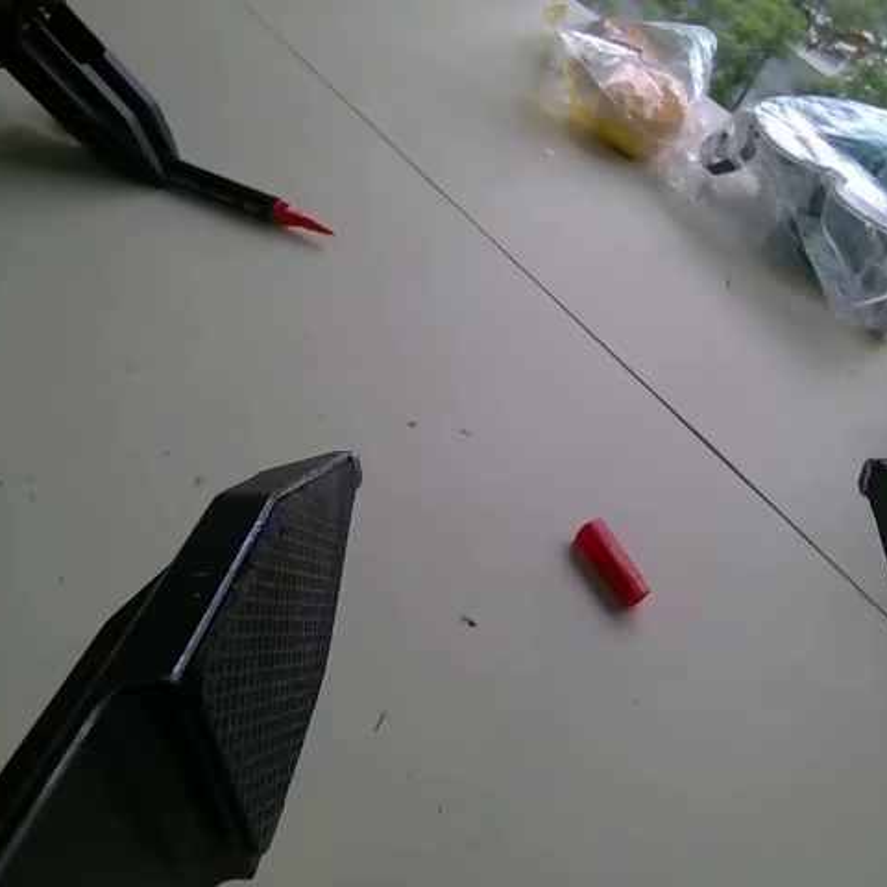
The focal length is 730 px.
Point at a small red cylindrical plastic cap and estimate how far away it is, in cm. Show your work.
Pixel: (594, 544)
Opposite edges: (584, 527), (638, 603)
Apparent size = √((638 − 584)² + (603 − 527)²) = 93 px
Physical size ≈ 3.2 cm
Depth = focal length × physical size ÷ apparent size = 730 × 3.2 ÷ 93 = 25.1 cm
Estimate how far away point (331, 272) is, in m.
0.33
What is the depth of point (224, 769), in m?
0.06
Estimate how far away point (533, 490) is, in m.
0.28
